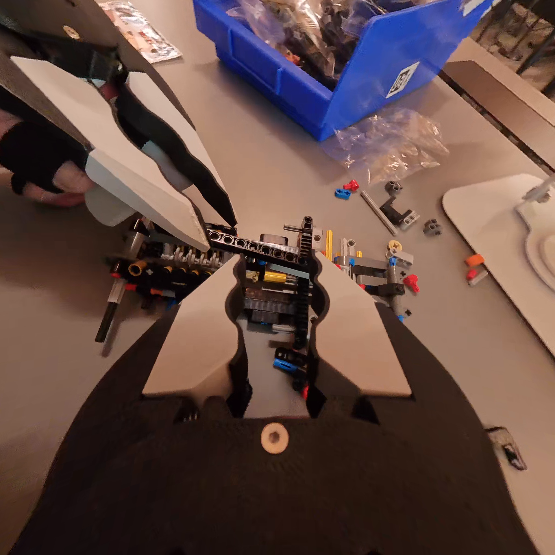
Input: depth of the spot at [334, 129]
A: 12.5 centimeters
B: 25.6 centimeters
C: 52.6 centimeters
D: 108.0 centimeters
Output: B: 25.6 centimeters
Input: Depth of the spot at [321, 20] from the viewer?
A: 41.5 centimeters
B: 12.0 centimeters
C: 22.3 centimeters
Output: C: 22.3 centimeters
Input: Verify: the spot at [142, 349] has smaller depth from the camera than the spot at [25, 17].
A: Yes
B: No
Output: A: Yes
